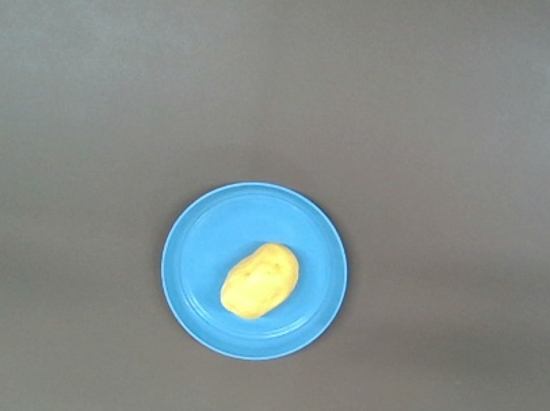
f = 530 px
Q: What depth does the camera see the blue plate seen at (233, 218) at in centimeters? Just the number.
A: 56.7
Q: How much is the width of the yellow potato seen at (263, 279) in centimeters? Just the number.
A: 5.8
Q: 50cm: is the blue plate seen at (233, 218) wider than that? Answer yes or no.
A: No.
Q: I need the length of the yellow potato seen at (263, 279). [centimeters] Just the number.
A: 9.0
